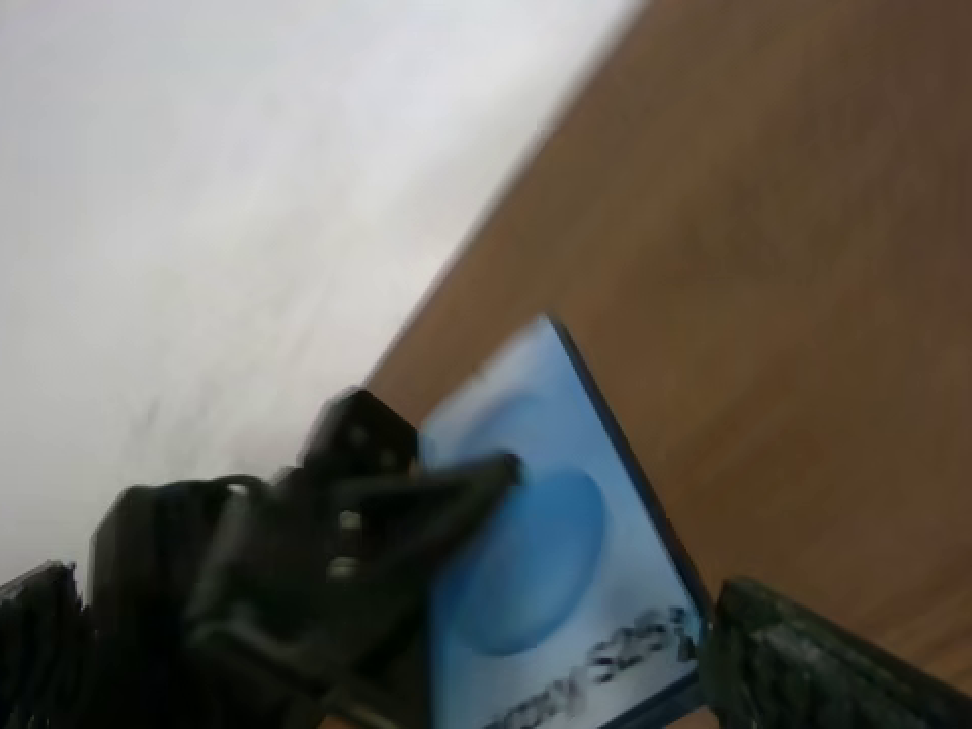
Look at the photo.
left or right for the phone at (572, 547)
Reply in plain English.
right
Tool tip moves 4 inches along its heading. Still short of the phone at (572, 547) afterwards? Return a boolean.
false
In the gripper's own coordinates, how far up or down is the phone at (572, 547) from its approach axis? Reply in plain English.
It's 1.7 inches down.
